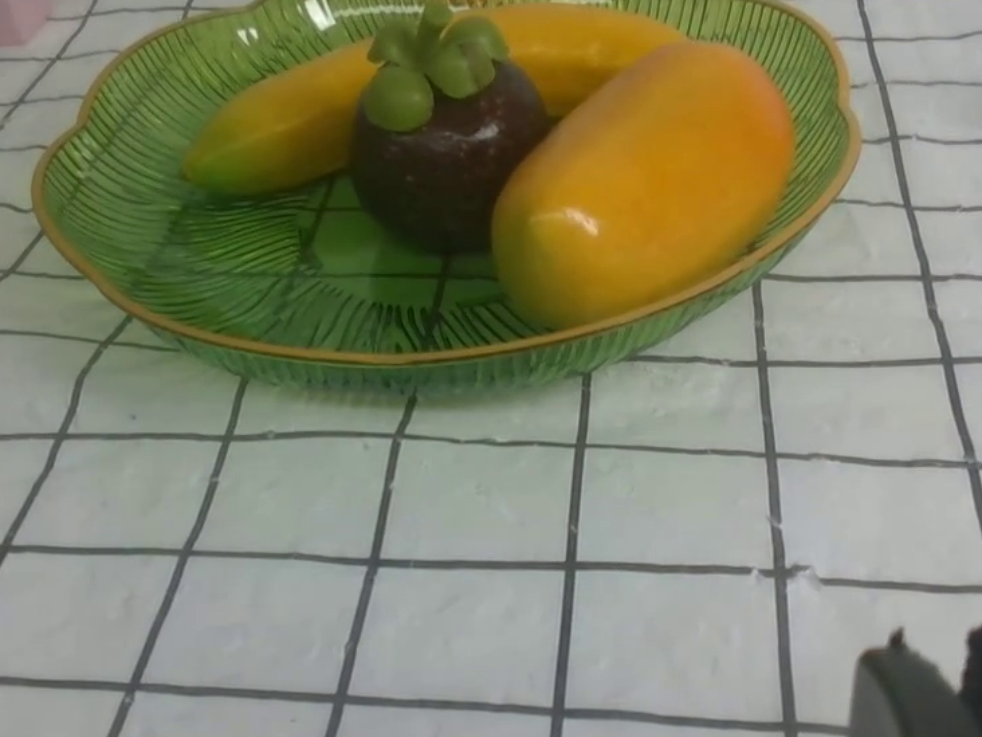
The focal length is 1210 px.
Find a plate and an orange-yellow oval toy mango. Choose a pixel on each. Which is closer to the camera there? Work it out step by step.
Plate: pixel (273, 282), depth ≈ 38.7 cm
Orange-yellow oval toy mango: pixel (641, 195), depth ≈ 31.0 cm
Depths: 31.0 < 38.7
Closer: orange-yellow oval toy mango
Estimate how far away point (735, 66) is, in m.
0.347
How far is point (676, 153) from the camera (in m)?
0.318
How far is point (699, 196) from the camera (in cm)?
31.7
